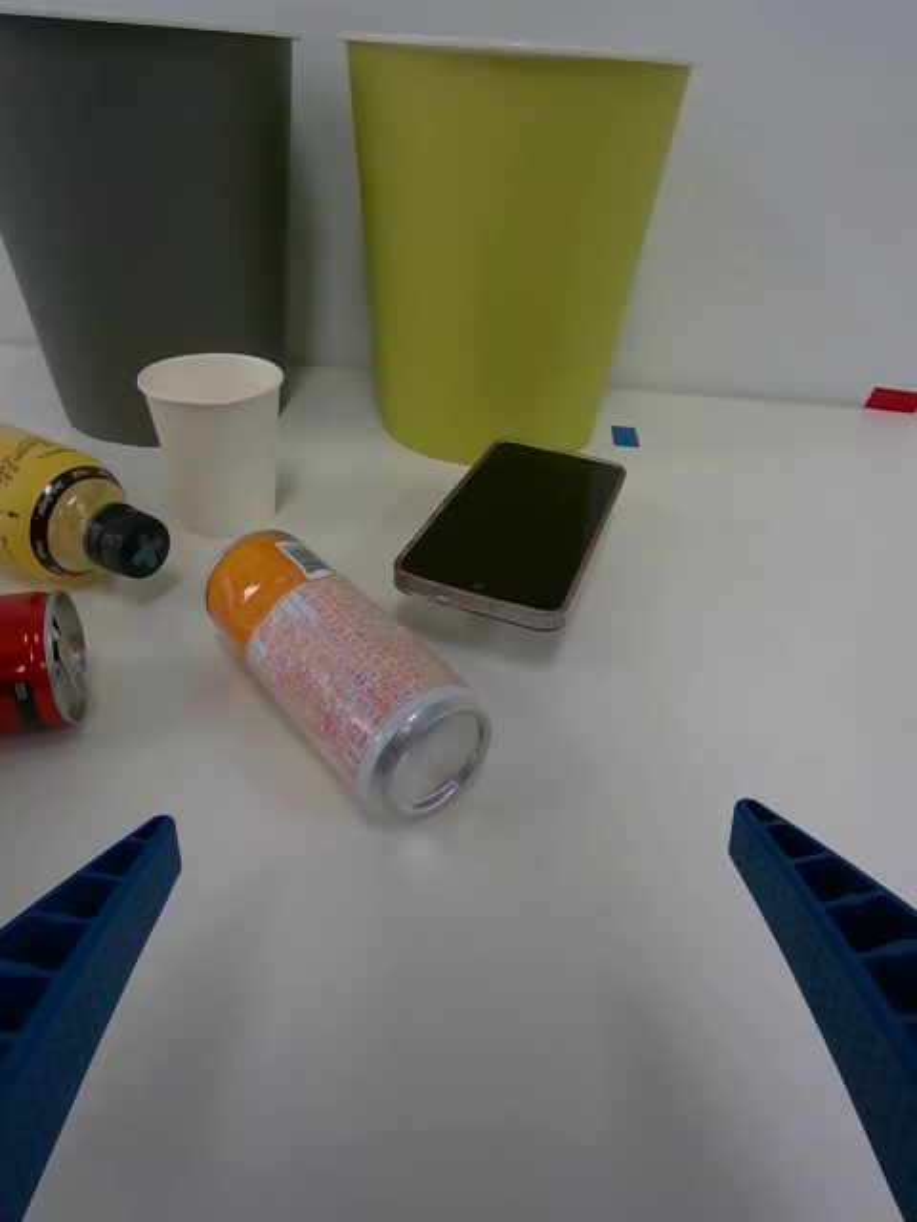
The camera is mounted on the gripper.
In this image, the depth of the light green bin at (x=509, y=241) is roughly 16.2 inches.
Judging from the image, the white paper cup at (x=213, y=440) is about 3.9 inches long.
The vector from the slim orange-pink can at (x=344, y=669) to the yellow plastic bottle at (x=58, y=512) has a length of 6.9 inches.
